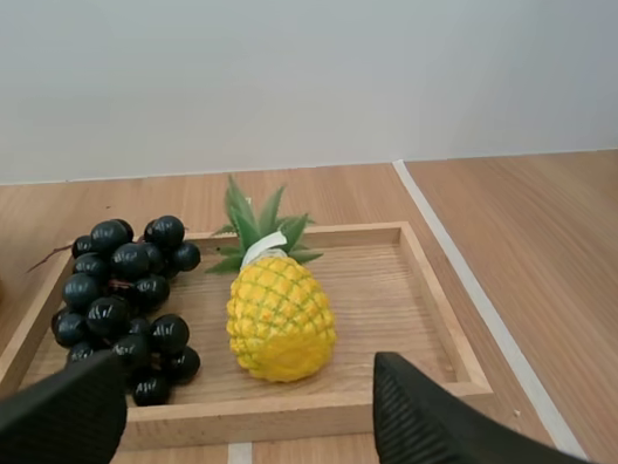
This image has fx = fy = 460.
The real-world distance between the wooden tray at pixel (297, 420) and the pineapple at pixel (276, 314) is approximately 5.4 centimeters.
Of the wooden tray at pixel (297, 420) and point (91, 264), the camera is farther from point (91, 264).
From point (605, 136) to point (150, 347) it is 52.7 centimeters.
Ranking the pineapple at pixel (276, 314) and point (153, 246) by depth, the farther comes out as point (153, 246).
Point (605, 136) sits 51.2 centimeters from the camera.
